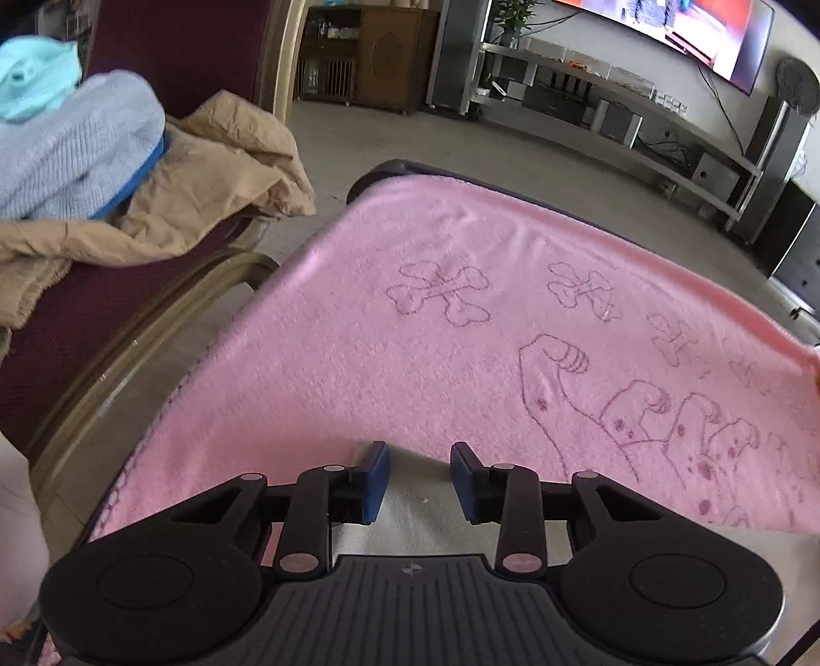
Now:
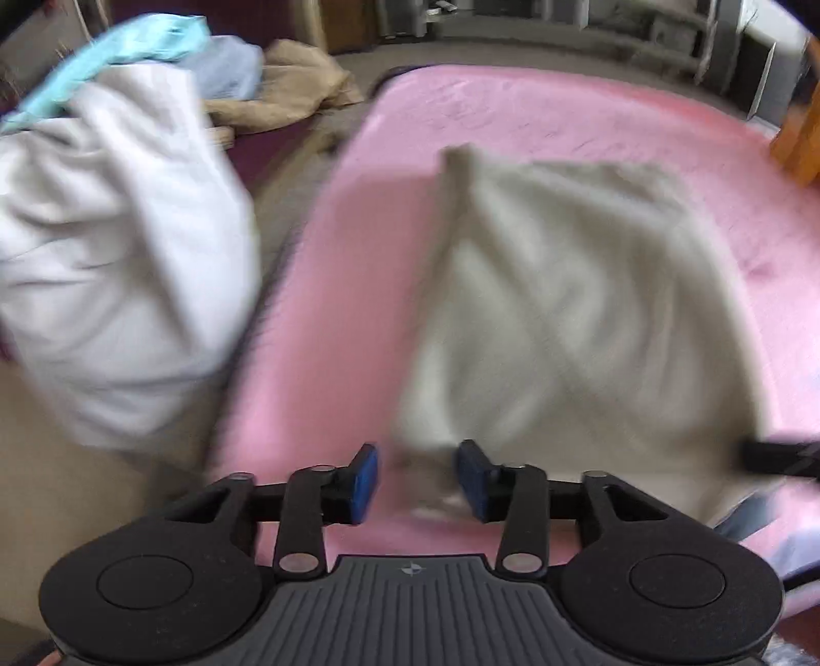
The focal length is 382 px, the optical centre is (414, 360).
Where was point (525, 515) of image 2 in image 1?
on the gripper
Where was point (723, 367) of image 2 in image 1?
out of view
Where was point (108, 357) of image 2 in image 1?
out of view
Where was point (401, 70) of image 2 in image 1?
[402, 169]
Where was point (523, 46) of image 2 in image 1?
[562, 152]
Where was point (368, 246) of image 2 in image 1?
hidden
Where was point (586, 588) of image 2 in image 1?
on the gripper
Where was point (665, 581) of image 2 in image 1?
on the gripper
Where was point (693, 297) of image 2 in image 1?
out of view
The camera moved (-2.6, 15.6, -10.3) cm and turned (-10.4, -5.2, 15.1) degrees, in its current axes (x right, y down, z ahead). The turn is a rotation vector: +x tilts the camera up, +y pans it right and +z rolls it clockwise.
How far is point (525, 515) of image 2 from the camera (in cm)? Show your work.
Match in image 1: it moves with the camera, so can't triangulate
Estimated depth ≈ 7.5 cm
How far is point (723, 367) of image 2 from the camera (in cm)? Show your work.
Match in image 1: out of view, so can't triangulate
Estimated depth ≈ 14.2 cm
